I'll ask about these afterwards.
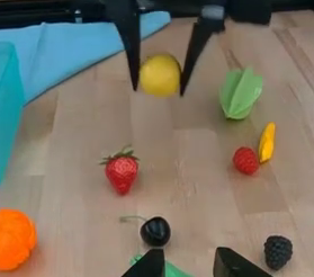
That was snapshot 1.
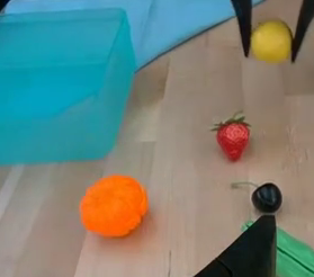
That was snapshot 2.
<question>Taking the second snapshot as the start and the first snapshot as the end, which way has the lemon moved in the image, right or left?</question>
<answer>left</answer>
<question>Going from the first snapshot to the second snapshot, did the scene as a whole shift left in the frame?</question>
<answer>no</answer>
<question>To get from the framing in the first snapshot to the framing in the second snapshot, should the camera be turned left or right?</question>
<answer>left</answer>
